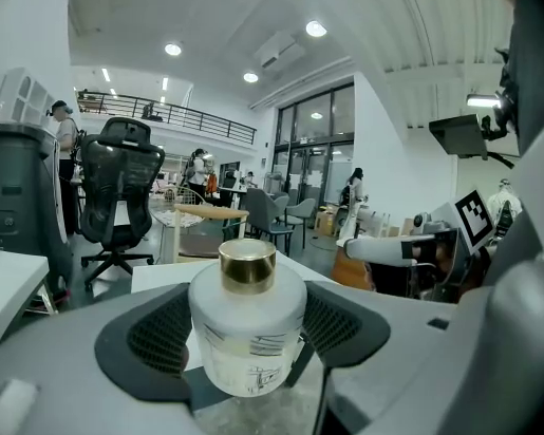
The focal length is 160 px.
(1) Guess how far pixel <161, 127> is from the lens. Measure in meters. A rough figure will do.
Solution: Around 4.2 metres
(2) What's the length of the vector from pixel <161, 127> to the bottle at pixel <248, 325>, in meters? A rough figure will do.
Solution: Around 6.4 metres
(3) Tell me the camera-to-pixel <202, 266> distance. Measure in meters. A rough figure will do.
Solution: Around 0.6 metres
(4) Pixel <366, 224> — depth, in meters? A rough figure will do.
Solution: Around 3.3 metres
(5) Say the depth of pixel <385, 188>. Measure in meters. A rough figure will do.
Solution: Around 3.3 metres
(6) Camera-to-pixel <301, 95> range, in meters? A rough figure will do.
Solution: Around 4.9 metres
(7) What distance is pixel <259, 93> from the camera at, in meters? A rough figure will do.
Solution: Around 5.8 metres
